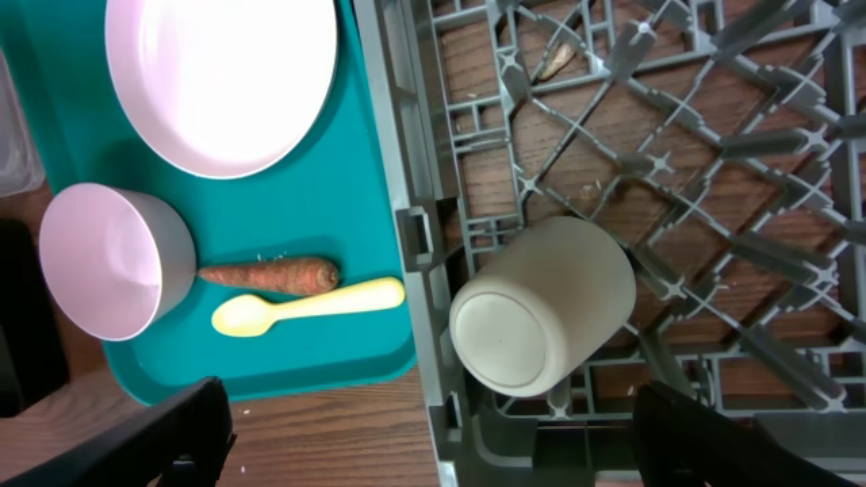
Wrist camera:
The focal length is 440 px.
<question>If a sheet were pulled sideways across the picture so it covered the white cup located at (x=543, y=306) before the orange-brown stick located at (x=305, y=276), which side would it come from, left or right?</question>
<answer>Right.</answer>
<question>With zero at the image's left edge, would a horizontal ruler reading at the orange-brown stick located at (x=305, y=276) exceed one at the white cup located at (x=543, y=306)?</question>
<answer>No.</answer>
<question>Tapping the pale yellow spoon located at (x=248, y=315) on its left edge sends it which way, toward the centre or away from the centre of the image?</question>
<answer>Toward the centre.</answer>
